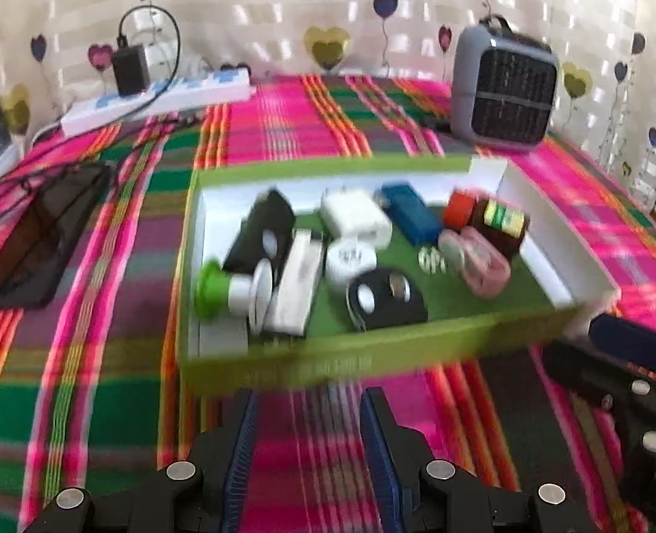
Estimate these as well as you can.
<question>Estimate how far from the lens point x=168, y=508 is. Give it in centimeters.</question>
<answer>5.8</answer>
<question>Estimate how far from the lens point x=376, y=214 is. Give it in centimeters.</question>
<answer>22.6</answer>
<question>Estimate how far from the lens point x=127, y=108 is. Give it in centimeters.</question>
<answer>39.0</answer>
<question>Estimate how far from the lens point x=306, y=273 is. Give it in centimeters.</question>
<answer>20.2</answer>
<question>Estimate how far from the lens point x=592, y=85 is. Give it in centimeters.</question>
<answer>54.4</answer>
